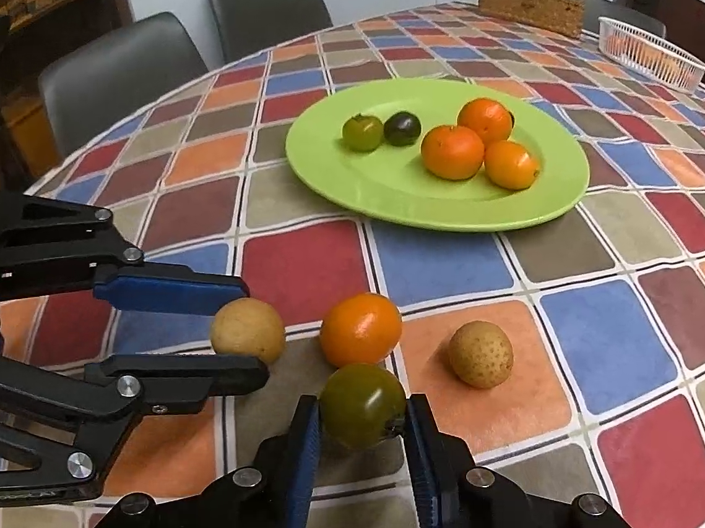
Question: The small tan fruit at pixel 481,355 vs the green plate at pixel 555,193, which is nearer the lens?
Answer: The small tan fruit.

Question: Not the length, the width: how wide is the small tan fruit at pixel 481,355?
Answer: 0.03 m.

Question: Estimate the camera's range to the larger tan fruit at pixel 249,332.
Answer: 0.12 m.

Question: What is the depth value of the wicker box at pixel 530,8?
Answer: 0.61 m.

Question: I want to know how far the wicker box at pixel 530,8 is from the small tan fruit at pixel 481,355.
Answer: 0.90 m.

Question: If you stretched a string from the green plate at pixel 555,193 straight to the green tomato at pixel 363,404, how long would it be?
Answer: 0.18 m.

